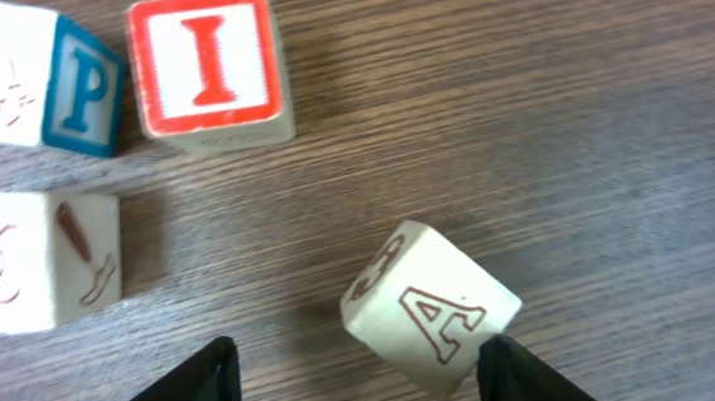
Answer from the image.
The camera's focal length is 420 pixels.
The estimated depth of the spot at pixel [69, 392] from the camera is 11.8 centimetres.
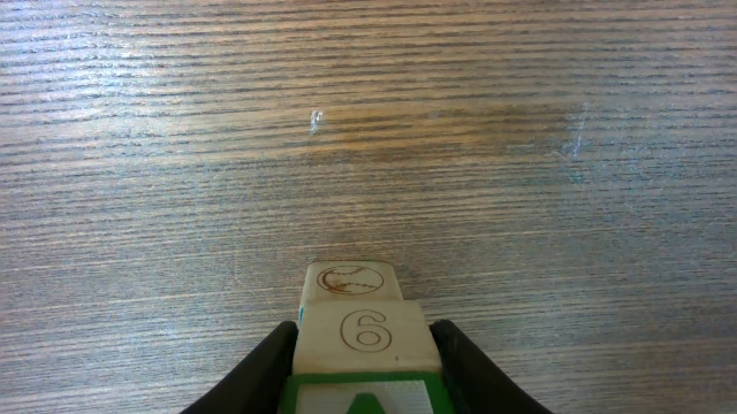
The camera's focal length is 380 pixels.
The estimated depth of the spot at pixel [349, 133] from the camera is 11.9 centimetres.
